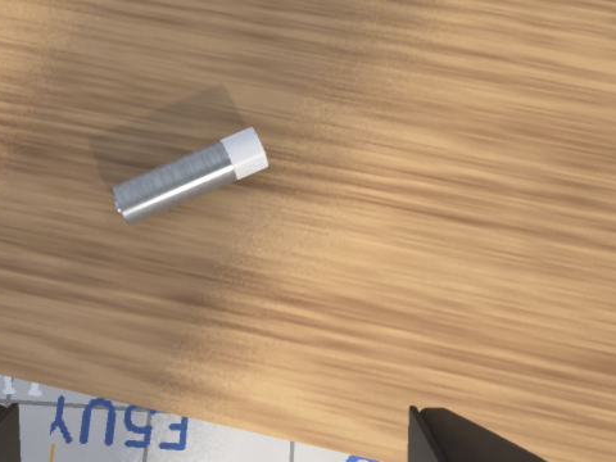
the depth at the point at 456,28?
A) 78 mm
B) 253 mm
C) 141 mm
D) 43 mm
B) 253 mm
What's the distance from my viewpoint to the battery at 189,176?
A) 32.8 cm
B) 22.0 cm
B) 22.0 cm
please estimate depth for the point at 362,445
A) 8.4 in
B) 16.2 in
A) 8.4 in
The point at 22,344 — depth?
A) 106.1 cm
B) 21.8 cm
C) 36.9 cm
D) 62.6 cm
B) 21.8 cm
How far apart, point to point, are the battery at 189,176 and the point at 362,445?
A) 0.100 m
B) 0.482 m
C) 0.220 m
A) 0.100 m
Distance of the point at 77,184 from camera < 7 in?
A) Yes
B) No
B) No
